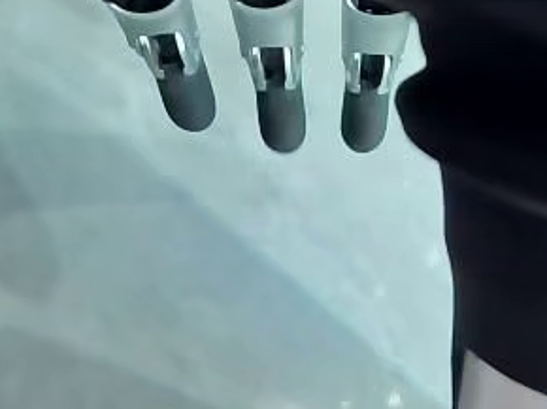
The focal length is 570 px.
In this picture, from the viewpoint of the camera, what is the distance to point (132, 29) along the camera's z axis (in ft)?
0.436

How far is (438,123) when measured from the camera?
0.180ft

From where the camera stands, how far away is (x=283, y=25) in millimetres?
153

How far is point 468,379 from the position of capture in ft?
0.209

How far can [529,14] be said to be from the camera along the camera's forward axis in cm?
4.7

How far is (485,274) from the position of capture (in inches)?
2.24

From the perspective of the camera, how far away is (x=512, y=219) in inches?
2.05

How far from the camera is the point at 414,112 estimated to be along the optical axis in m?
0.058
